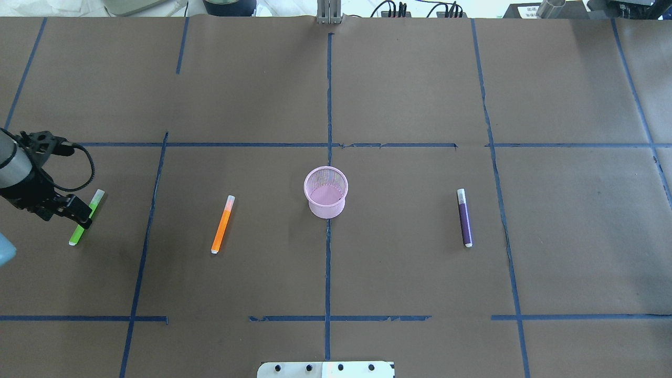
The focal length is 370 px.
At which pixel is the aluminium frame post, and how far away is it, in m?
(328, 11), 0.989 m
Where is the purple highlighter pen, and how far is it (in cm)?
(465, 223), 82.6 cm
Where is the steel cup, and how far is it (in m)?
(546, 10), 1.077 m
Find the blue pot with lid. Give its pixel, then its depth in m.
(221, 8), 1.096 m
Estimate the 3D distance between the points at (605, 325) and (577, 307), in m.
0.06
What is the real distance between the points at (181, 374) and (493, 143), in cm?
85.5
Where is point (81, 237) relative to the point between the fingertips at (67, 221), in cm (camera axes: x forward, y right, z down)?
4.0, 0.1, 3.8
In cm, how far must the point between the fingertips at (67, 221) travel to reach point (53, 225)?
9.1
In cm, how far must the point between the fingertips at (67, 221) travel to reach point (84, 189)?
10.6
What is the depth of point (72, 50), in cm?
99.2
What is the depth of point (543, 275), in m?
0.79
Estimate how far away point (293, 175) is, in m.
0.87
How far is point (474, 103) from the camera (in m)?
0.94
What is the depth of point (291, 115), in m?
0.93
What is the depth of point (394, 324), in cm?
75.5
